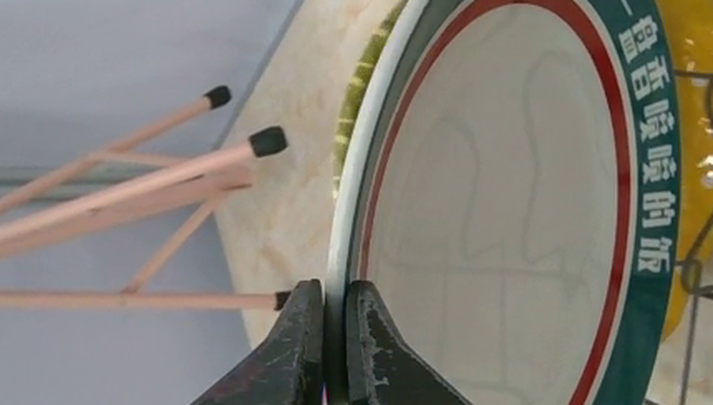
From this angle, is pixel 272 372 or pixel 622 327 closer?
pixel 272 372

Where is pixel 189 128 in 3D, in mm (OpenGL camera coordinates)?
(-171, 76, -738)

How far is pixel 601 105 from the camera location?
220 mm

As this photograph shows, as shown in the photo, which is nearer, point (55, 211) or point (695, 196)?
point (695, 196)

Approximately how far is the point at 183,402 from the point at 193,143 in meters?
0.27

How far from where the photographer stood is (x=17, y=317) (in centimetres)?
71.4

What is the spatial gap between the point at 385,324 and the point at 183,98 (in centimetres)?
70.1

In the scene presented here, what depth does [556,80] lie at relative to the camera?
0.671ft

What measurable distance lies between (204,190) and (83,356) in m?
0.26

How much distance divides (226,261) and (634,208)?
25.01 inches

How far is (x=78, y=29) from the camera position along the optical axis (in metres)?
0.64

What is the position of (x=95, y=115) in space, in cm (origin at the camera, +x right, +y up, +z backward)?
(-27.4, 9.1, -75.1)

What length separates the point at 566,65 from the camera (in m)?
0.21

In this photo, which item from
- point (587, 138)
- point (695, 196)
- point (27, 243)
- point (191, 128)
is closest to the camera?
point (587, 138)

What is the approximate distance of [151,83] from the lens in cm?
73.8

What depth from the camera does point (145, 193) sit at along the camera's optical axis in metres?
0.52

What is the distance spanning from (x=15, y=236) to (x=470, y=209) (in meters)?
0.44

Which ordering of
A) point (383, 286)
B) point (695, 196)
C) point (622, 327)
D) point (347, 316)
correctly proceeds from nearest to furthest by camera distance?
1. point (347, 316)
2. point (383, 286)
3. point (622, 327)
4. point (695, 196)

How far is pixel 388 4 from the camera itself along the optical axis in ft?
1.78

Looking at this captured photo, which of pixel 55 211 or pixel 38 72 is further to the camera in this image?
pixel 38 72

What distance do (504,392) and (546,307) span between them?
0.03 m

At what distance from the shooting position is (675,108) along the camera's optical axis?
0.24 m

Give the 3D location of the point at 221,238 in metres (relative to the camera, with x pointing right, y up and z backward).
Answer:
(-0.154, -0.040, -0.817)
